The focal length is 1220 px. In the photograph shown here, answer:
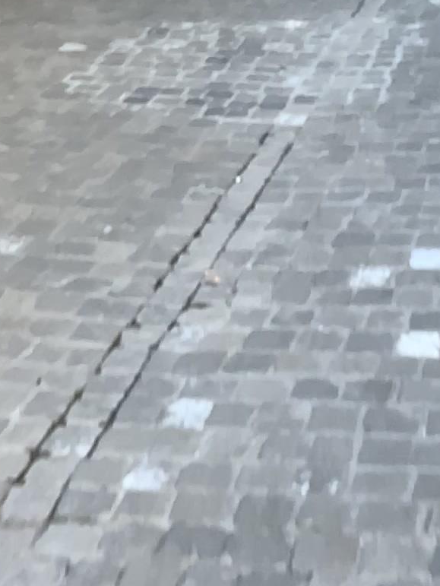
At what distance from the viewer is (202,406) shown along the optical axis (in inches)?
98.2

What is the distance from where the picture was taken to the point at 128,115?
13.9 feet

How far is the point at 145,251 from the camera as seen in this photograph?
3.21 meters

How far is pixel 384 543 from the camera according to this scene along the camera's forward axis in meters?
2.02

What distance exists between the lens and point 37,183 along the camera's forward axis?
3.70 meters

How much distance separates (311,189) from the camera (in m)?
3.51

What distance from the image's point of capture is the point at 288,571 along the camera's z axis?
1988mm

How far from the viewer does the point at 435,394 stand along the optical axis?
2426 millimetres
